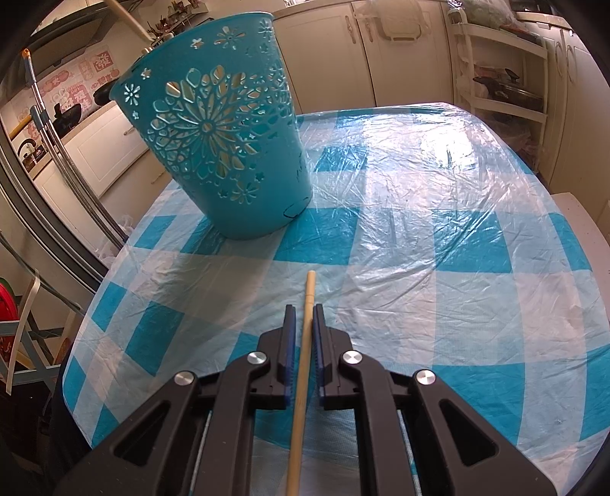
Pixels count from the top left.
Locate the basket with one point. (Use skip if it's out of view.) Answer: (225, 145)
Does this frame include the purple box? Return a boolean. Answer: false
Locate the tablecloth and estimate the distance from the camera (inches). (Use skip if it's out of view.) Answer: (438, 237), 5.6 inches
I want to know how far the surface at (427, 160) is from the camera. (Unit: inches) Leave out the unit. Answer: 7.7
